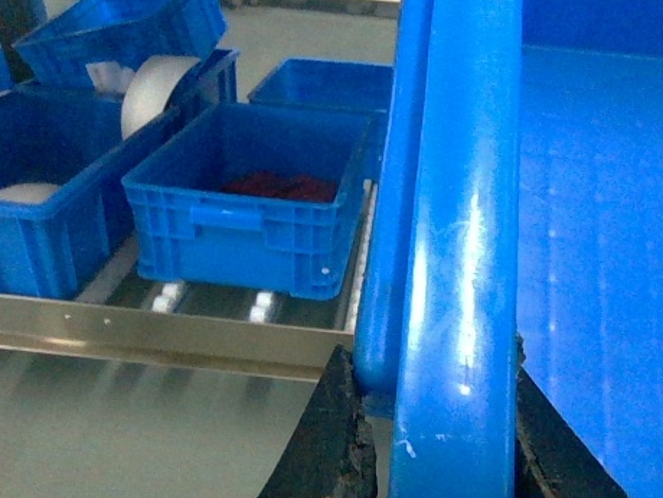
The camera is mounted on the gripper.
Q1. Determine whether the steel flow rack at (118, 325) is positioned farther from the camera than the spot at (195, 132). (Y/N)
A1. N

